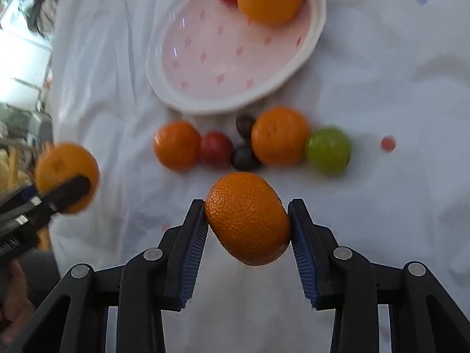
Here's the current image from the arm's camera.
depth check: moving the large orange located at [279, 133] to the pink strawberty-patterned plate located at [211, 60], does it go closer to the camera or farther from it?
farther
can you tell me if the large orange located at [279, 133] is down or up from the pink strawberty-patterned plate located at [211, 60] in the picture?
down
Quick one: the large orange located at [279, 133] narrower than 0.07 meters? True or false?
true
